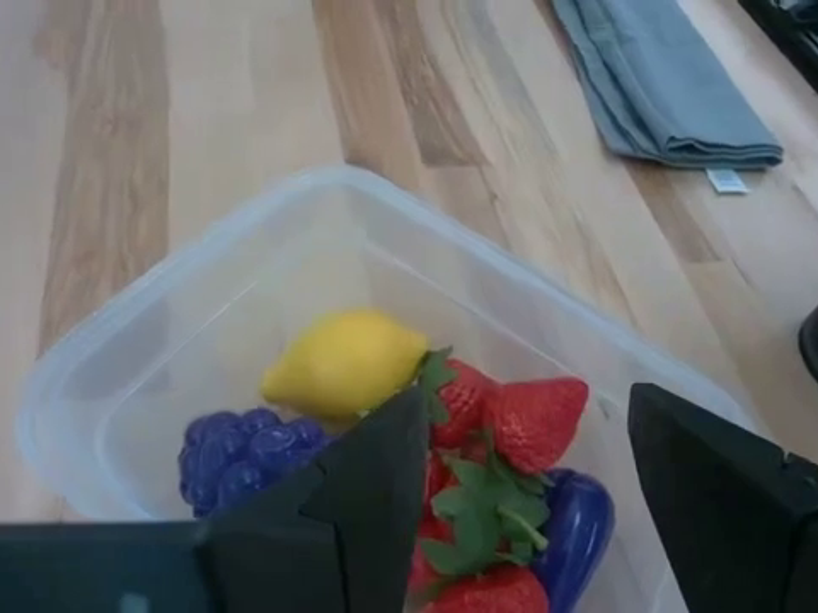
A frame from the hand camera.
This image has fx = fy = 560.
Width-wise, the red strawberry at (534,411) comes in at 29mm.
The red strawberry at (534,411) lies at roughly 183mm from the camera.
